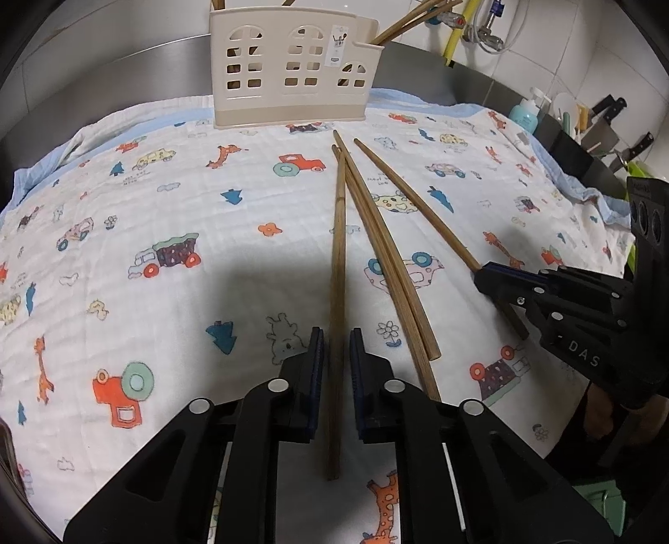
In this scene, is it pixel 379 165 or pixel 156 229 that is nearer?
pixel 156 229

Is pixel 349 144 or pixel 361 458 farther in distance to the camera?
pixel 349 144

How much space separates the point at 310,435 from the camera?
0.07m

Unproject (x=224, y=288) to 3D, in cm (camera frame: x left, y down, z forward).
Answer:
(6.3, 1.0, 13.5)

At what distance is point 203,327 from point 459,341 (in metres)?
0.14

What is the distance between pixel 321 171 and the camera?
0.21m

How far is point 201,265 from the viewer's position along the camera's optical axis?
139 millimetres

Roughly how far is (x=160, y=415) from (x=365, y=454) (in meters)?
0.10

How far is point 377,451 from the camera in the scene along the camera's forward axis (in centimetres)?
9.9

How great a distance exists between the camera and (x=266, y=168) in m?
0.20

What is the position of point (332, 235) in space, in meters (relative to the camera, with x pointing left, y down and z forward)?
(0.003, -0.023, 0.169)

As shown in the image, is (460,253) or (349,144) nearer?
(460,253)

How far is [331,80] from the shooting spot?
23.2 cm

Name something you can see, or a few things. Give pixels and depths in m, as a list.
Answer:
- cream utensil holder [293,67]: 0.204 m
- blue soap bottle [525,113]: 0.364 m
- printed cloth [167,201]: 0.164 m

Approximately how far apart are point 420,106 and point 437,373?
0.48 m

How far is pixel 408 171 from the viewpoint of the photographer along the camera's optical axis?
233mm

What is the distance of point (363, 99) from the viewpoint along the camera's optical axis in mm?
270

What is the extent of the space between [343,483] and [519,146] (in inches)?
23.75
